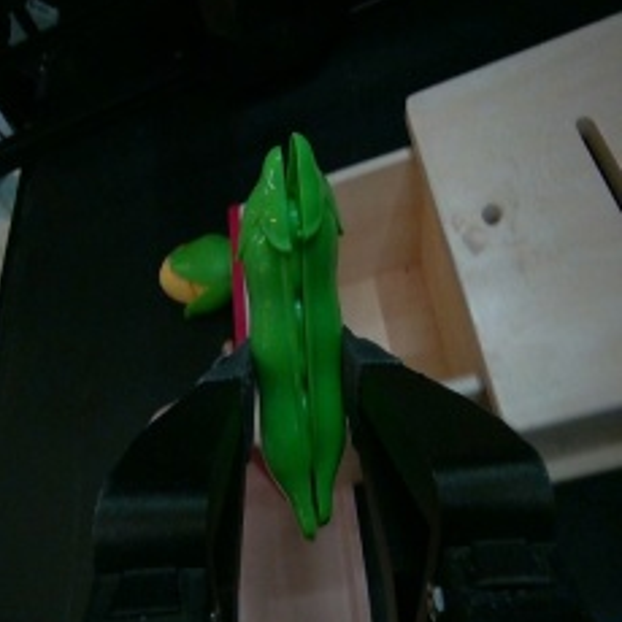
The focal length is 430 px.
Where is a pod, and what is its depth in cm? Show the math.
Location: (290, 317)
Endpoints: (251, 336), (343, 334)
Apparent span = sqrt((343 - 251)^2 + (336 - 334)^2) = 92 px
Actual span: about 2.7 cm
Distance = focal length * actual span / apparent span = 430 * 2.7 / 92 = 12.6 cm
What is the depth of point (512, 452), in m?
0.076
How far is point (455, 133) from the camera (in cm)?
22.3
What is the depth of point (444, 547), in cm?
7.2
